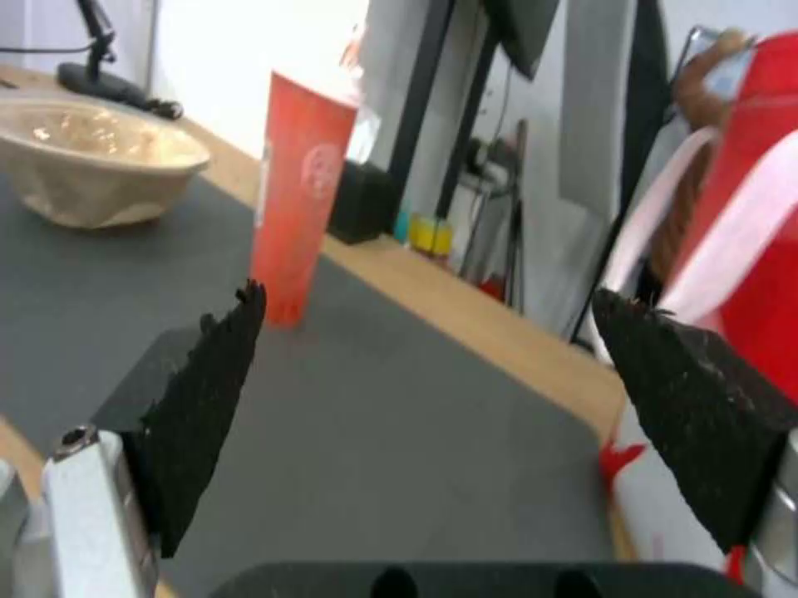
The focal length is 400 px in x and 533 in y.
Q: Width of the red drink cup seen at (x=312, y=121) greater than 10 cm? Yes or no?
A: No
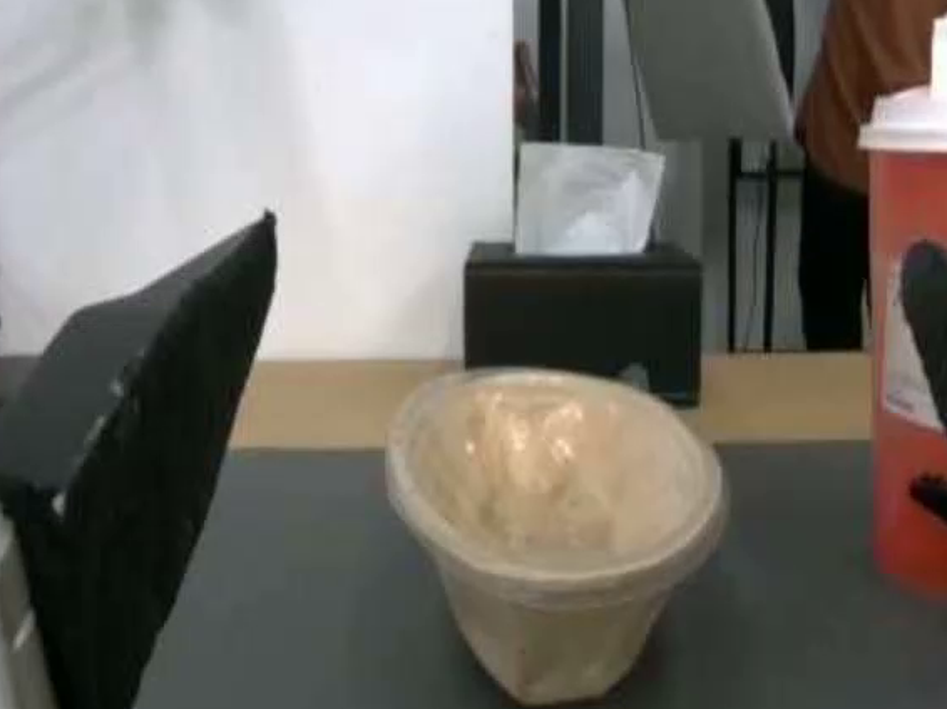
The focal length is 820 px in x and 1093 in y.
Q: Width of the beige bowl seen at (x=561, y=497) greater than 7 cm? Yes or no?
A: Yes
